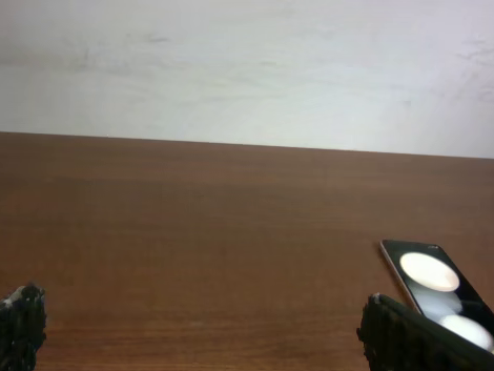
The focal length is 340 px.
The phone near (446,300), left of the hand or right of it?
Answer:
right
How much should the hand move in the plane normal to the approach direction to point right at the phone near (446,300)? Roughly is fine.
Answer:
0.23 metres to the right, 0.17 metres down
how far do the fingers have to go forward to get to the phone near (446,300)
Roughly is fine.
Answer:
about 0.18 metres
